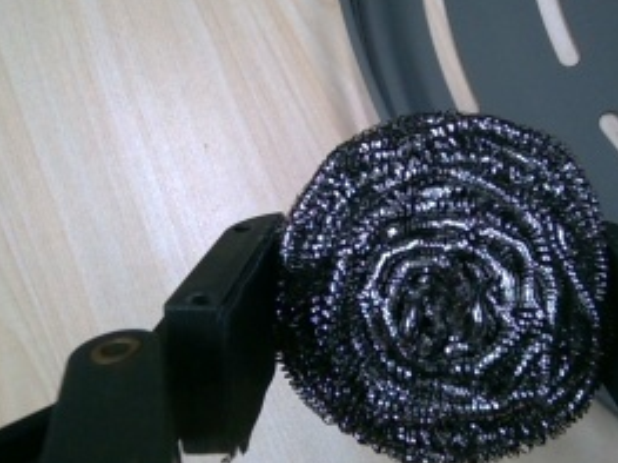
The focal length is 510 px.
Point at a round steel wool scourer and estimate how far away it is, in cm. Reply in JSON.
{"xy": [442, 330], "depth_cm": 6.7}
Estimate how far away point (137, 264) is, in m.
0.19
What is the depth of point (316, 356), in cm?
7.1
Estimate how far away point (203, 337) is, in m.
0.06
